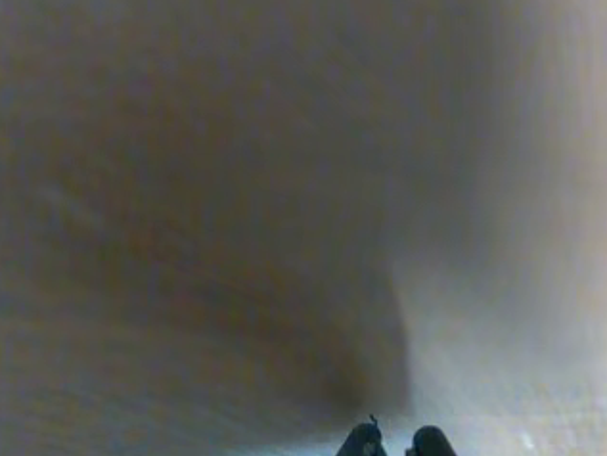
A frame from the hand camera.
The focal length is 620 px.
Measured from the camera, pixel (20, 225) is 89 mm away.
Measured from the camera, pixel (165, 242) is 93 mm away.
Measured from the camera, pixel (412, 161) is 99 mm away.
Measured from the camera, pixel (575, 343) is 111 mm away.
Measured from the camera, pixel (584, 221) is 107 mm away.
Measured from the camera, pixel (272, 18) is 92 mm away.
